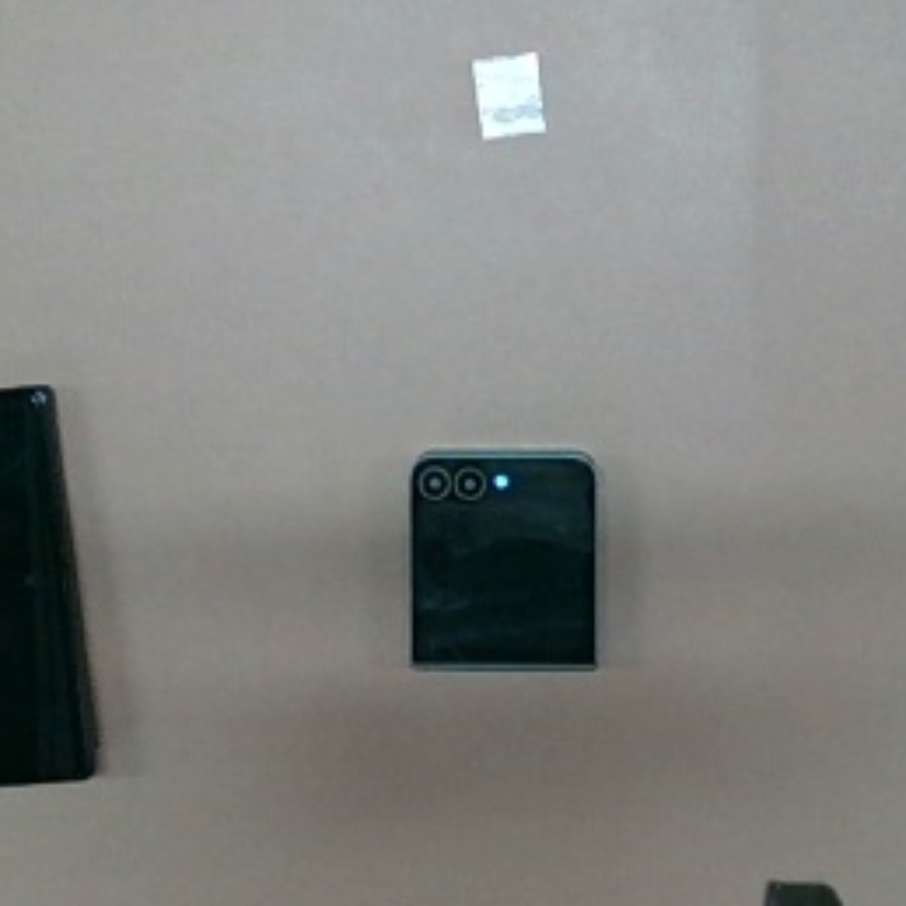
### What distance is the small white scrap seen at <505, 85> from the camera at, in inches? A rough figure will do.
20 inches

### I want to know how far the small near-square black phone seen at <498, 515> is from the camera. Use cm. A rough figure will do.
52 centimeters

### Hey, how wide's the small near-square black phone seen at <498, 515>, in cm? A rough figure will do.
7 centimeters

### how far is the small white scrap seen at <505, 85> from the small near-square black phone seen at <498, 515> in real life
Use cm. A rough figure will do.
16 centimeters

